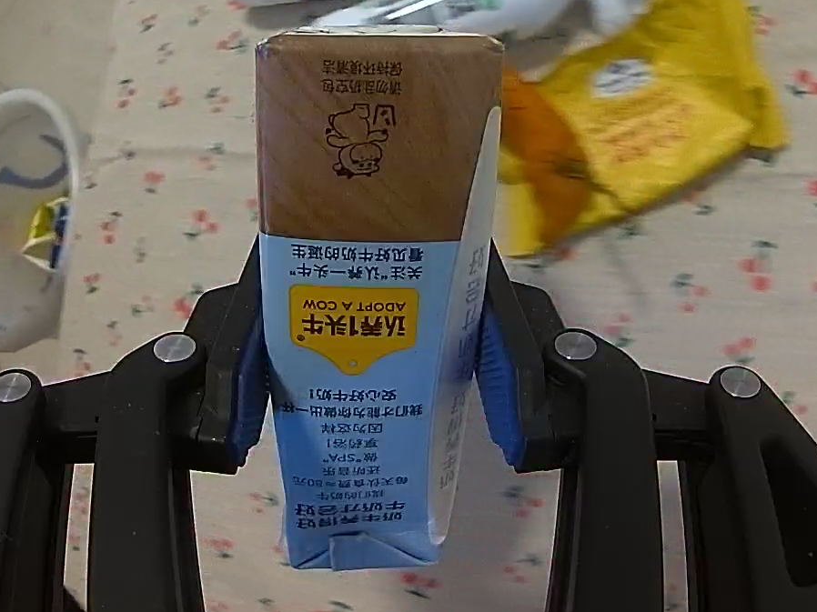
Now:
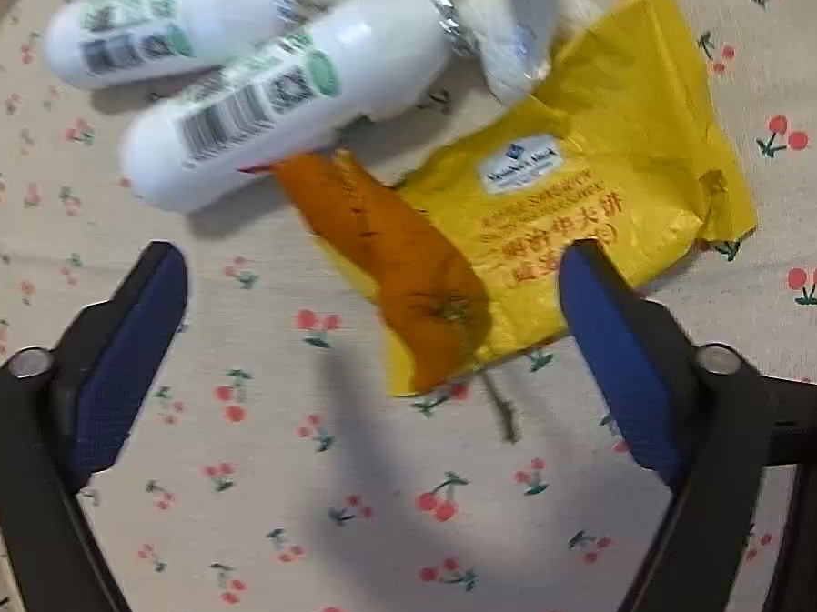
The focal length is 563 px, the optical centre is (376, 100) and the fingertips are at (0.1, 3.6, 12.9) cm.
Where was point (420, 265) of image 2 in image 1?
[553, 132]
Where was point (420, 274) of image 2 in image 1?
[553, 138]
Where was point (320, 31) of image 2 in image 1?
out of view
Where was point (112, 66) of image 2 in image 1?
out of view
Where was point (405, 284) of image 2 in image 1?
[542, 145]
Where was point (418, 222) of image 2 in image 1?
[549, 109]
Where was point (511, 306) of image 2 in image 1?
[612, 181]
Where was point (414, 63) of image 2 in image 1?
out of view
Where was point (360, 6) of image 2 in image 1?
out of view
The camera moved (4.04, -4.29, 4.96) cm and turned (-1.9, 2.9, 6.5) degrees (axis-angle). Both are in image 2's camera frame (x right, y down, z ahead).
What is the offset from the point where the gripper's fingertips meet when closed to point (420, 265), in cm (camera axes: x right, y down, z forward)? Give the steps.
In image 1: (553, 132)
Lens distortion: small
Corrected for the turn = (553, 132) rotated by (1.9, -2.9, -6.5) degrees = (523, 95)
Shift in y = 95 − 265 = -170 px
Pixels from centre = 95 − 100 = -5 px
Depth = (focal length × move down − pixels from centre × move ahead) / shift = (563 × (-4.29) − (-5) × 4.96) / (-170) = (-2415.27 − (-24.8)) / (-170) = -2390.47 / (-170) = 14.1 cm
Right of the camera ≈ 1.2 cm
Down from the camera ≈ 4.3 cm
From the fingertips = (right, down, depth) − fingertips = (1.2, 4.3, 14.1) − (0.1, 3.6, 12.9) = (1.1, 0.7, 1.2) cm
Between the fingers? maybe
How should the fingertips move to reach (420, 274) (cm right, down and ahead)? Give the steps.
In image 1: (553, 138)
Lens distortion: small
Corrected for the turn = (553, 138) rotated by (1.9, -2.9, -6.5) degrees = (524, 101)
Shift in y = 101 − 274 = -173 px
Pixels from centre = 101 − 100 = 1 px
Depth = (focal length × move down − pixels from centre × move ahead) / shift = (563 × (-4.29) − 1 × 4.96) / (-173) = (-2415.27 − 4.96) / (-173) = -2420.23 / (-173) = 14.0 cm
Right of the camera ≈ 1.1 cm
Down from the camera ≈ 4.5 cm
From the fingertips = (right, down, depth) − fingertips = (1.1, 4.5, 14.0) − (0.1, 3.6, 12.9) = (1.0, 0.9, 1.1) cm
Between the fingers? maybe
